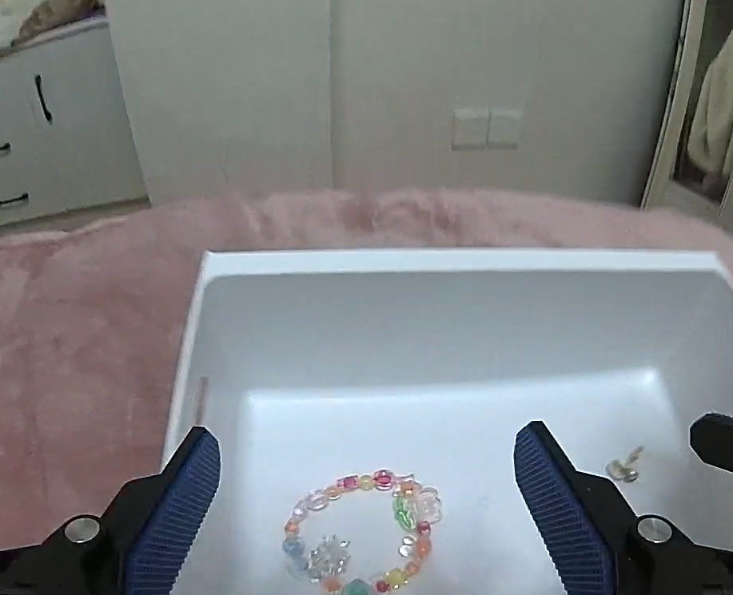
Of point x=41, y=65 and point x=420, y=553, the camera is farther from point x=41, y=65.
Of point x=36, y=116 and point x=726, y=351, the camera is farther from point x=36, y=116.
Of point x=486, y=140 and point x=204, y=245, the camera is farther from point x=486, y=140.
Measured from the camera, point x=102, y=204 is 124.7 centimeters away.
